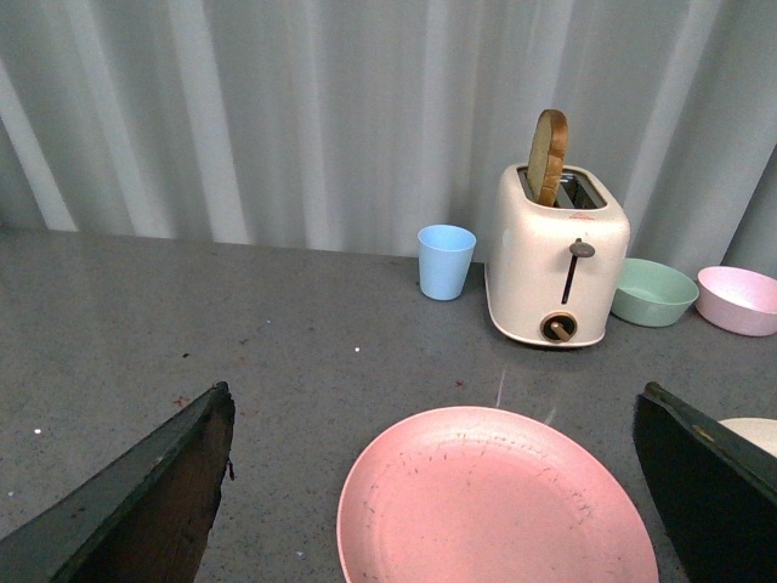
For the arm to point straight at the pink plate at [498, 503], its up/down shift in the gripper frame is 27.7 centimetres down.
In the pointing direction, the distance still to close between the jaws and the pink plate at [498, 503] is 18.4 centimetres.
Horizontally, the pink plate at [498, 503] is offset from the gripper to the right.
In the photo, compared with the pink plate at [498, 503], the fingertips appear higher.
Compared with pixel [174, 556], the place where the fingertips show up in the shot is higher.
